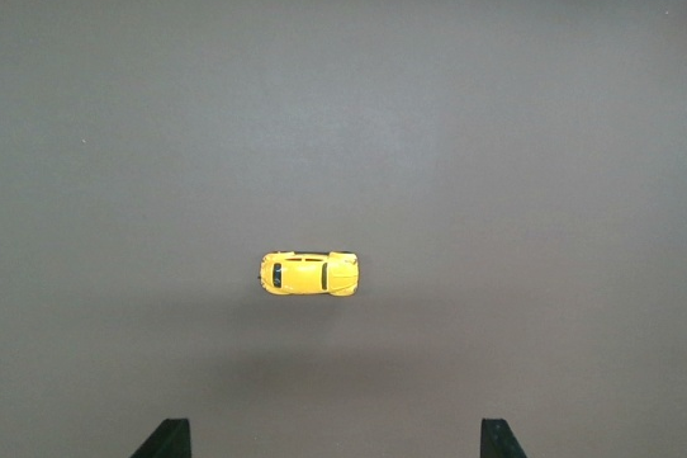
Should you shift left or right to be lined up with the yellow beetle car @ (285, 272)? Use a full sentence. Compared with the jaws, the yellow beetle car @ (285, 272) is off to the left.
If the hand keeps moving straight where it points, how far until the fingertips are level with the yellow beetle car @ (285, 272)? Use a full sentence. The remaining forward travel before the fingers are even with the yellow beetle car @ (285, 272) is 35.9 centimeters.
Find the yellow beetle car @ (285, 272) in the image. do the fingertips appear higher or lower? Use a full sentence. In the image, the fingertips appear lower than the yellow beetle car @ (285, 272).
